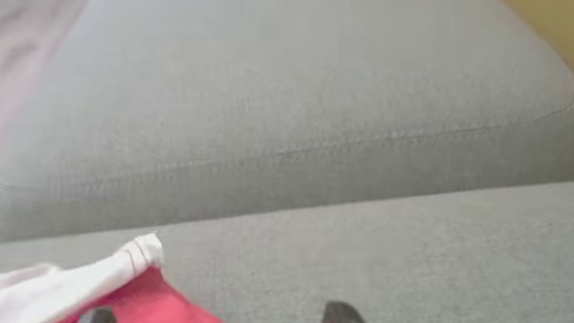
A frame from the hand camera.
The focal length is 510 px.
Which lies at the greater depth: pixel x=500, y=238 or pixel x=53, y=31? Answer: Pixel x=53, y=31.
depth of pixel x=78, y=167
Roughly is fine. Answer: Approximately 437 mm.
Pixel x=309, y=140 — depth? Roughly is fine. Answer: Approximately 437 mm.
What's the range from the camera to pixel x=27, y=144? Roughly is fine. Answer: Approximately 466 mm.
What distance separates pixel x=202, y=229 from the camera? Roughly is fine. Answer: Approximately 291 mm.
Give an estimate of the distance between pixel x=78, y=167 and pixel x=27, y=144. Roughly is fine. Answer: Approximately 71 mm.
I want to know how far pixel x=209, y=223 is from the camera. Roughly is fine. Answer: Approximately 296 mm.
